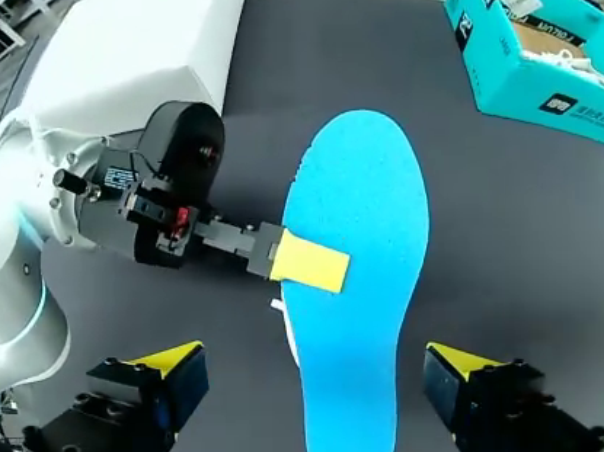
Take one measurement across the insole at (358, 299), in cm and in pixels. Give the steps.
Actual size ≈ 6.9 cm
Endpoints: (282, 287), (408, 307)
Size in pixels = sqrt((408 - 282)^2 + (307 - 287)^2) = 128 px
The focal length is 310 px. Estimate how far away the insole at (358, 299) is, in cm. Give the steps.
Distance from the camera = focal length * actual size / size in pixels = 310 * 6.9 / 128 = 16.7 cm
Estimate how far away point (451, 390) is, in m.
0.083
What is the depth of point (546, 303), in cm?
36.8
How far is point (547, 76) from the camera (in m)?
0.281
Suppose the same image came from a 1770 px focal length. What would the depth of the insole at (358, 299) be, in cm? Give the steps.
Distance from the camera = focal length * actual size / size in pixels = 1770 * 6.9 / 128 = 95.4 cm
